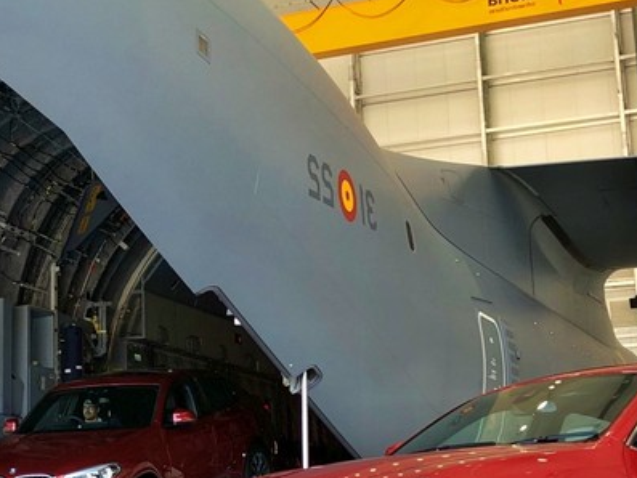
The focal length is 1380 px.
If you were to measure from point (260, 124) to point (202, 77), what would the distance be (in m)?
0.56

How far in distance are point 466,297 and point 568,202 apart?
8.03 feet

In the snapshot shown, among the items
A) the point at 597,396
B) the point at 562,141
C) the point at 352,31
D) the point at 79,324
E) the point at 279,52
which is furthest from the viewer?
the point at 562,141

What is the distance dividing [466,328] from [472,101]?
2179cm

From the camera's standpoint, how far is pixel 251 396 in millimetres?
12601

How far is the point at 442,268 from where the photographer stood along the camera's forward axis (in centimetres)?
988

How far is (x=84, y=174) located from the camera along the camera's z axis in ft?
38.2

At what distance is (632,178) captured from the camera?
1187cm

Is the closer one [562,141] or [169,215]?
[169,215]

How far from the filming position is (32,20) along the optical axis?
21.5 feet

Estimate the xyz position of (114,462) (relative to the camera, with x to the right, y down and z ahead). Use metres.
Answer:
(-1.43, 1.59, 9.67)

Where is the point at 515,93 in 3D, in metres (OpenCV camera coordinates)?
(4.18, -3.13, 31.24)

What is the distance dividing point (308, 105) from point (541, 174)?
148 inches

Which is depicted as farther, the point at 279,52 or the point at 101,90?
the point at 279,52

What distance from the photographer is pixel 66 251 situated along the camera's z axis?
12037 millimetres

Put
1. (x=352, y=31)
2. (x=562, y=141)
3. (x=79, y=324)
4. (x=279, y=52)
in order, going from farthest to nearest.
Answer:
1. (x=562, y=141)
2. (x=352, y=31)
3. (x=79, y=324)
4. (x=279, y=52)

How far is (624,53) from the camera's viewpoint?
3049 centimetres

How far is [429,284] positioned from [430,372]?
646mm

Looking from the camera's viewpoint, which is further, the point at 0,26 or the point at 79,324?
the point at 79,324

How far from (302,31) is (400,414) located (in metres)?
17.6

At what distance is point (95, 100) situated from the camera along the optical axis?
6.83 metres

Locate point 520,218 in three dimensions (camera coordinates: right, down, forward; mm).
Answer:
(1626, -159, 11806)

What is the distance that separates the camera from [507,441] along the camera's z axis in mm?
6132
